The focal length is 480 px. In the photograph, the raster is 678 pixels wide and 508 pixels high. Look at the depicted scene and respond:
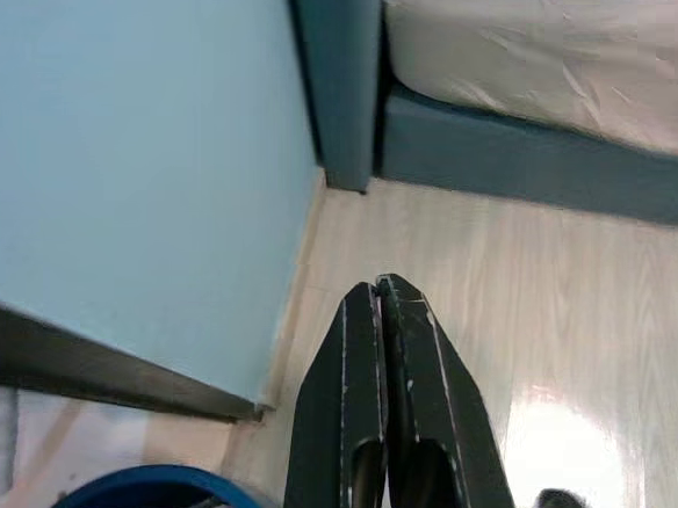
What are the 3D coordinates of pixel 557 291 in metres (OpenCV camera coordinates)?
(0.364, 0.063, 0.782)

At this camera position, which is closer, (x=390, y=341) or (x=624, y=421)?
(x=390, y=341)

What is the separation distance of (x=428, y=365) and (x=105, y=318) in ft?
0.923

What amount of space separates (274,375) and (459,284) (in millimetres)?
337

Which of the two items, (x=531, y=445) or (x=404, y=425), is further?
(x=531, y=445)

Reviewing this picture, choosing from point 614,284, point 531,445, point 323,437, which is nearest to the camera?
point 323,437

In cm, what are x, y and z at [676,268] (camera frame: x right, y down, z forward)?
(56.7, 2.5, 78.5)

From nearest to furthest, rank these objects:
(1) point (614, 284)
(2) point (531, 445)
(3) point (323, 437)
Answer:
(3) point (323, 437) → (2) point (531, 445) → (1) point (614, 284)

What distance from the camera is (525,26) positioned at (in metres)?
0.540

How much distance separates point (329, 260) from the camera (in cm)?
83.3

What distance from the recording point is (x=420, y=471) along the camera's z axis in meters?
0.067

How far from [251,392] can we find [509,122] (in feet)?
1.729

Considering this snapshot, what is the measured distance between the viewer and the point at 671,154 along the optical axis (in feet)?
2.075

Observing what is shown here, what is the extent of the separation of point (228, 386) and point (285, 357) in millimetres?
205

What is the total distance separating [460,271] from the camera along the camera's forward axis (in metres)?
0.807

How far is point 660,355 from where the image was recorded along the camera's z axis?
0.729 metres

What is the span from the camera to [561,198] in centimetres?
81.0

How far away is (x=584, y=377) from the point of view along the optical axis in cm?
72.3

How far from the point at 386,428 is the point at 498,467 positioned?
16 mm

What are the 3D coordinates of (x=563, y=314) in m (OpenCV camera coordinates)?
(0.366, 0.099, 0.766)

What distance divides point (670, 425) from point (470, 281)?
35.1 cm

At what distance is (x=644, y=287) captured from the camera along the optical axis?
775 mm

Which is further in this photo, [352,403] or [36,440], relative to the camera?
[36,440]
